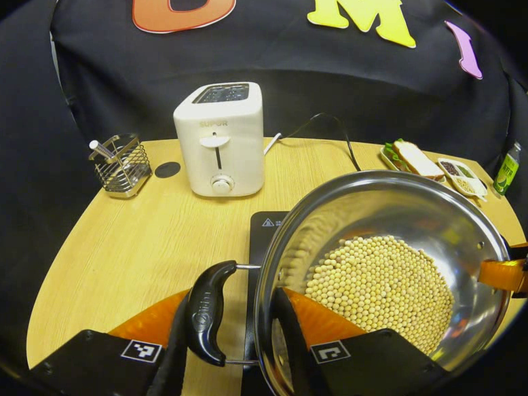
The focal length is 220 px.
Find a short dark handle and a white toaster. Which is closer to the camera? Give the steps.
Short dark handle: at (204, 312), depth ≈ 10.5 cm
White toaster: at (219, 114), depth ≈ 23.2 cm
Comparison: 10.5 < 23.2
Closer to the camera: short dark handle
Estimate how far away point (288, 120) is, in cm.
51.5
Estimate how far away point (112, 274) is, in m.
0.225
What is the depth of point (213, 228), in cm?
28.4
